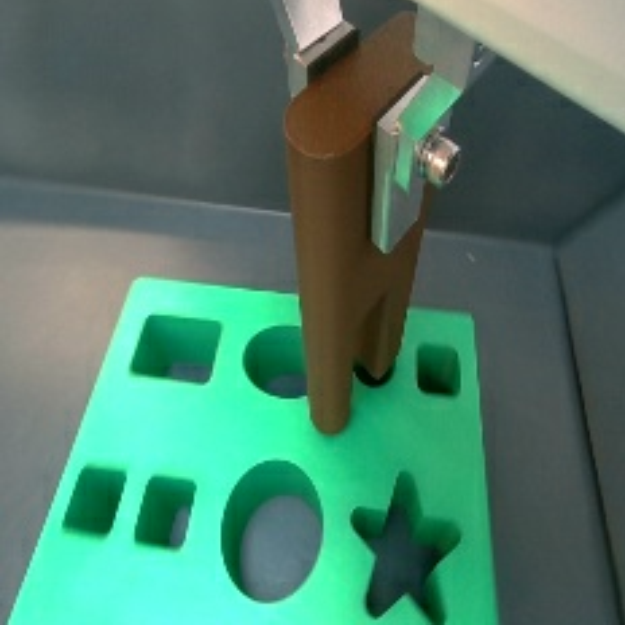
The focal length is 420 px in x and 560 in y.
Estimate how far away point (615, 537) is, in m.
0.25
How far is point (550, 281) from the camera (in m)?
0.36
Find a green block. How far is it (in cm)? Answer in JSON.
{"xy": [181, 421], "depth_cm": 24.5}
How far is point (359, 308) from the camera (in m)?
0.17
